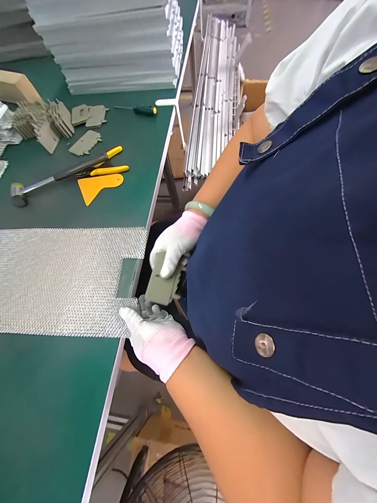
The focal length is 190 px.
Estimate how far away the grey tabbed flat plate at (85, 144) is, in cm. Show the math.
Endpoints: (75, 155), (98, 132)
Physical size ≈ 8.5 cm
Apparent size = sqrt((98 - 75)^2 + (155 - 132)^2) = 33 px
Distance from the camera = focal length * physical size / apparent size = 190 * 8.5 / 33 = 48.9 cm
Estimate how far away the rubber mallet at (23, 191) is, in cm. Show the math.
Endpoints: (10, 191), (121, 151)
Physical size ≈ 27.9 cm
Apparent size = sqrt((121 - 10)^2 + (191 - 151)^2) = 118 px
Distance from the camera = focal length * physical size / apparent size = 190 * 27.9 / 118 = 44.9 cm
